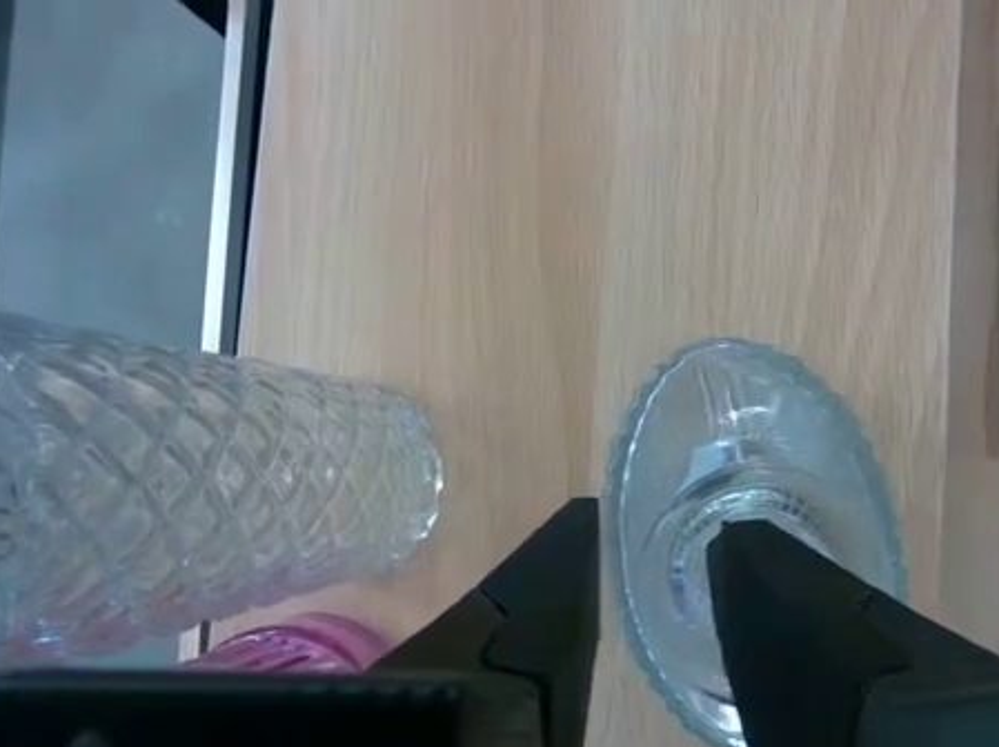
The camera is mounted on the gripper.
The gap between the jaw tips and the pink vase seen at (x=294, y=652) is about 12cm.
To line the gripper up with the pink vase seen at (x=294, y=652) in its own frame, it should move 9cm to the left and 6cm down.
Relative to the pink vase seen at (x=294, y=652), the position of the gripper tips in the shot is higher.
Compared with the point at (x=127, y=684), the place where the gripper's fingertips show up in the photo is higher.
